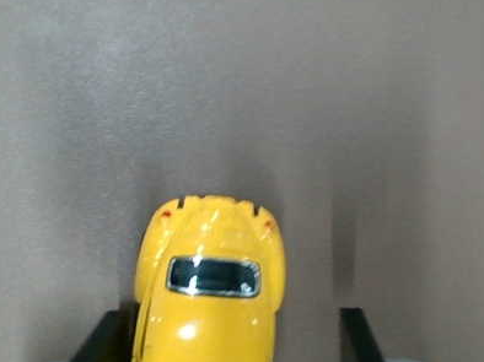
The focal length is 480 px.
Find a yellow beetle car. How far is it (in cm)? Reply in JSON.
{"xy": [210, 271], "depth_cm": 12.5}
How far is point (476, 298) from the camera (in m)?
0.17
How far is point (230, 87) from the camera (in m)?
0.17
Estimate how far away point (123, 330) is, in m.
0.15
